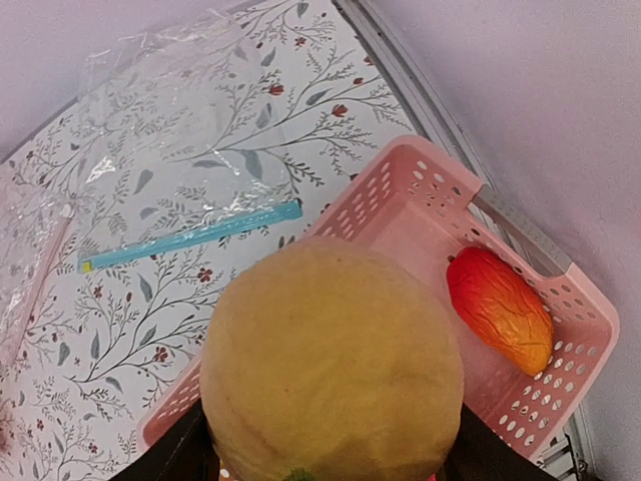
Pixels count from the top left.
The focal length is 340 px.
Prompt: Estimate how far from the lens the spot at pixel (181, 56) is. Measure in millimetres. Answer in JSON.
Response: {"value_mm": 370}

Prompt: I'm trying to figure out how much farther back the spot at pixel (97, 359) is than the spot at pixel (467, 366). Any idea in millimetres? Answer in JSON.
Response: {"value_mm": 50}

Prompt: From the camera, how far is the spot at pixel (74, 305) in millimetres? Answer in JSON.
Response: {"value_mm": 314}

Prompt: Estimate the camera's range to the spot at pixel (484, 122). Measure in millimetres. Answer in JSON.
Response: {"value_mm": 277}

